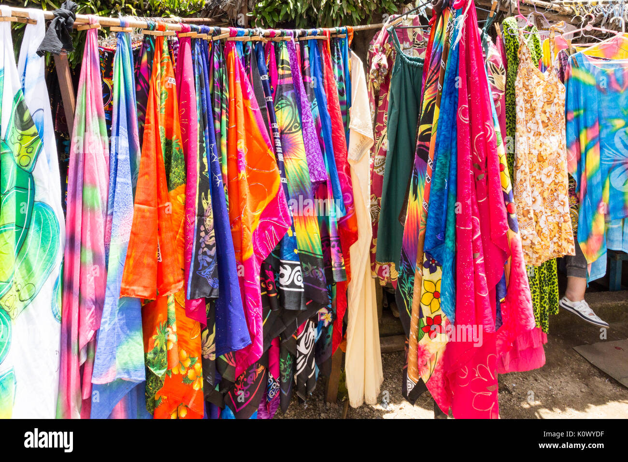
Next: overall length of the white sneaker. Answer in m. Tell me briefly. close to 0.27 metres
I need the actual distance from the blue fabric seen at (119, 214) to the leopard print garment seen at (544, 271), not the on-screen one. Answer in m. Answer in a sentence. It comes to 1.66 metres.
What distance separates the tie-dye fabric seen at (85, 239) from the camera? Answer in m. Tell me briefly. Roughly 1.39 metres.
